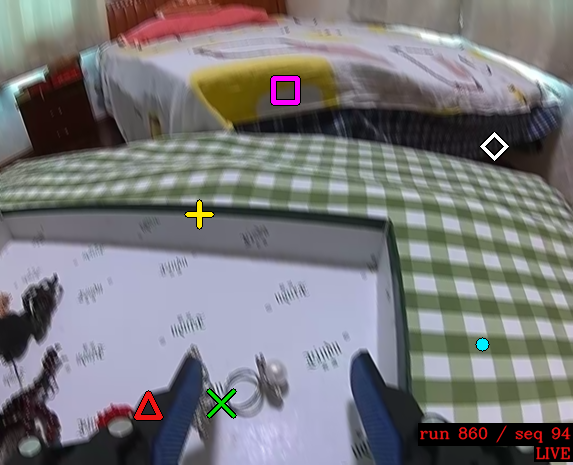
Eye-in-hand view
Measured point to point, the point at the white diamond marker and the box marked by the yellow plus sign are 39.2 inches apart.
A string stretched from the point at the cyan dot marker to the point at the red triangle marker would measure 6.6 inches.
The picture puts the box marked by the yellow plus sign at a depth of 7.6 inches.
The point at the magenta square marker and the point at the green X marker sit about 16.6 inches from each other.
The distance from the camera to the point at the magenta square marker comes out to 17.4 inches.
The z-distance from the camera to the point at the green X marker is 5.1 inches.
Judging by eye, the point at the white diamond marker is 33.5 inches from the camera.
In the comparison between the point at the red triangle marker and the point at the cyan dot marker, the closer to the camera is the point at the red triangle marker.
